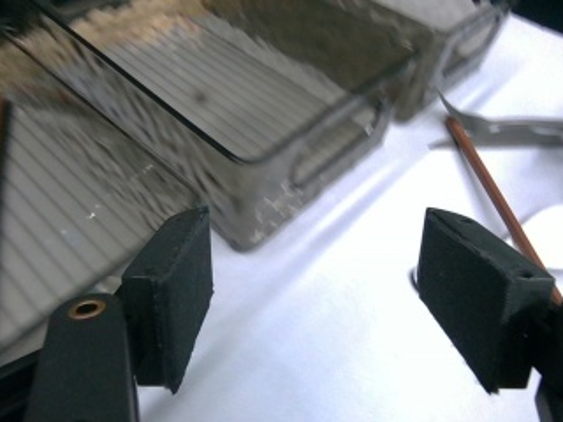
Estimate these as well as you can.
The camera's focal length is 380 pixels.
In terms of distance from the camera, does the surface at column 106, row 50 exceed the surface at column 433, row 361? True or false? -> True.
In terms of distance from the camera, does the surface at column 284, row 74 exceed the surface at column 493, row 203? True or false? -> True.
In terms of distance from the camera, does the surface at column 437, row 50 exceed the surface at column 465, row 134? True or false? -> False.
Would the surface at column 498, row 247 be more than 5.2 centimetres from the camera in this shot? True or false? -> True.
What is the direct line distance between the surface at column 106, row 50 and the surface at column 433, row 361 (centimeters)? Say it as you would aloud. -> Thirty-five centimetres.
